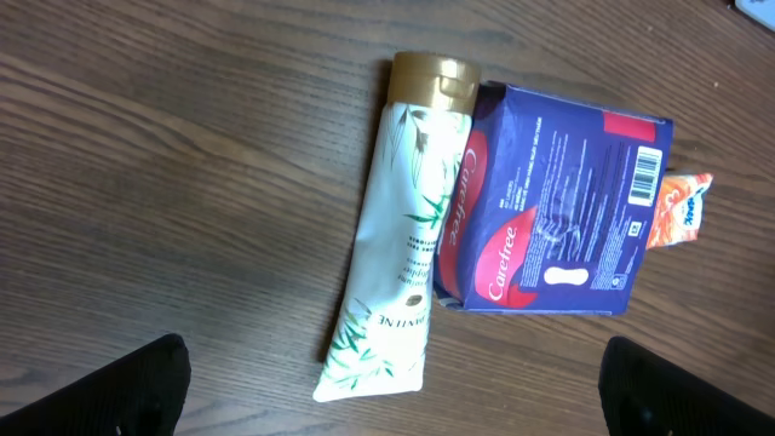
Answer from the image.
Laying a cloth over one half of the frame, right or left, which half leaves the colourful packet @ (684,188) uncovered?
left

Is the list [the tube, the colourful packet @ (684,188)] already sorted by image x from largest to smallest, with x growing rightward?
no

